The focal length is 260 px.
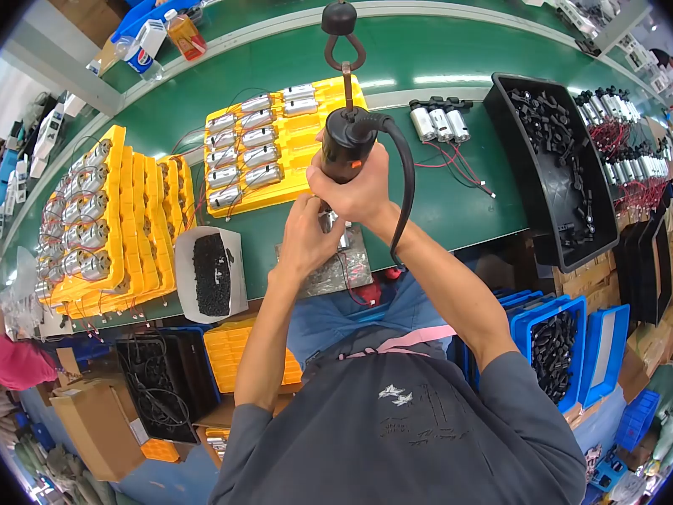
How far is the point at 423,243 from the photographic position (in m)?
0.274

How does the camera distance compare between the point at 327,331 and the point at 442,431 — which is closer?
the point at 442,431

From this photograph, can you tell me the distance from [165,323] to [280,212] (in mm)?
979

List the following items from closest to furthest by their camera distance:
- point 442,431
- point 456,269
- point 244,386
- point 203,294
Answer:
point 442,431 → point 456,269 → point 244,386 → point 203,294

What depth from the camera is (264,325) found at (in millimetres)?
342

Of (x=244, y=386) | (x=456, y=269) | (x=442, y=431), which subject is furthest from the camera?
(x=244, y=386)

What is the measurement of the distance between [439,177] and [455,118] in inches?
5.04

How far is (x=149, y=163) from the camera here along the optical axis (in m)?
0.335

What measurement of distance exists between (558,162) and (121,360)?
144.4 centimetres

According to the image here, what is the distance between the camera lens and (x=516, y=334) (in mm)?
582

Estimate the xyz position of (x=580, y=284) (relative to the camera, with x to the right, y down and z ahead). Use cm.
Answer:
(89.6, 11.7, 62.2)

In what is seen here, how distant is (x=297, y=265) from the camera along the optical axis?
0.346 metres

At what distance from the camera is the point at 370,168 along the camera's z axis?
0.229 metres

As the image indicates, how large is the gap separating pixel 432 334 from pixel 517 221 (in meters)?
0.306

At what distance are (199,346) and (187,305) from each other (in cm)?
57.8

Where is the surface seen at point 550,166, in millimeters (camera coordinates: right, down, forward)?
(497, -201, 419)

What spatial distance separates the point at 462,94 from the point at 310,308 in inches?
23.95

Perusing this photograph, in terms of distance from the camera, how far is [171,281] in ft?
1.153

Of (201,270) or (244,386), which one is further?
(201,270)

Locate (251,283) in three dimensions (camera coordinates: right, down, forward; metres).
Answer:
(-0.152, 0.056, 0.444)

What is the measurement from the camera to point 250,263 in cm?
45.0

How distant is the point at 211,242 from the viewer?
42.8 cm

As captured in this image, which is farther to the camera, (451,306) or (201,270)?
(201,270)
